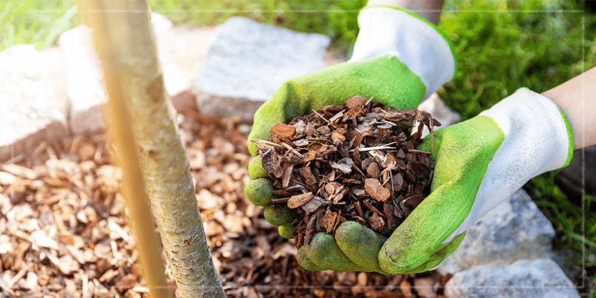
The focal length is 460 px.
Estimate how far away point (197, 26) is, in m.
0.64
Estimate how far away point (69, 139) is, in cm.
48.0
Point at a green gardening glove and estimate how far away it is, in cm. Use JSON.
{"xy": [461, 185], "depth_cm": 29.9}
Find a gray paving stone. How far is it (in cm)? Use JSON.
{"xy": [253, 65], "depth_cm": 55.8}
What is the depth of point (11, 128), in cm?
44.9
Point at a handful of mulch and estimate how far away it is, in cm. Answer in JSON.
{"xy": [349, 166], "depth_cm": 31.8}
